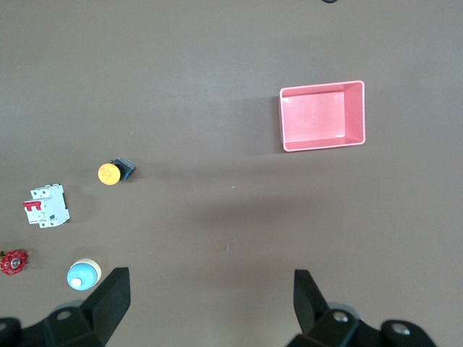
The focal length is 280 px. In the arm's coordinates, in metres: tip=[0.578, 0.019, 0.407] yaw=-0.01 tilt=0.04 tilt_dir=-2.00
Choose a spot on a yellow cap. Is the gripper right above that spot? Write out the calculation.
Yellow cap: at (108, 171)
Going straight down, the gripper lands at: (229, 173)
Gap right in the picture ≈ -0.210 m
Gap up in the picture ≈ 0.018 m
Picture right, in the arm's axes = (cos(yaw), sin(yaw)) = (cos(-0.01), sin(-0.01)) = (1.000, -0.010)
Picture up, in the arm's axes = (-sin(yaw), cos(yaw)) = (0.010, 1.000)
Move = gap right × picture right + gap up × picture up = -0.210 × (1.000, -0.010) + 0.018 × (0.010, 1.000) = (-0.210, 0.020) m
New position = tip + move = (0.578, 0.019) + (-0.210, 0.020) = (0.368, 0.039) m
Length of the move = √((-0.210)² + 0.020²) = 0.211 m
Lined up (within 0.02 m)? 0.211 ≥ 0.02, so no
